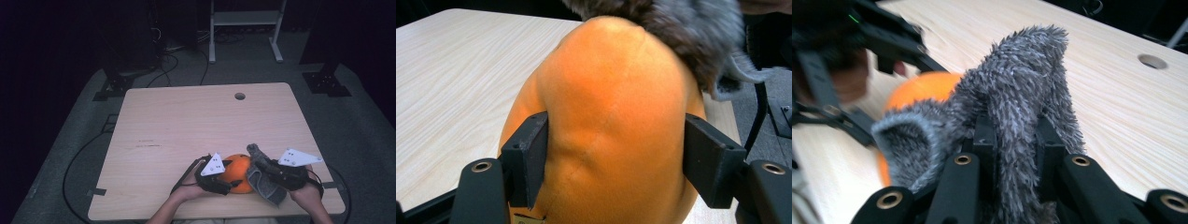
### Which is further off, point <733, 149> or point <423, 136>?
point <423, 136>

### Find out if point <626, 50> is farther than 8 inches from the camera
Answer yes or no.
no

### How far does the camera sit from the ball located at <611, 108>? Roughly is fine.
3 inches

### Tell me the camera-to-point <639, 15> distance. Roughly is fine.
4 inches

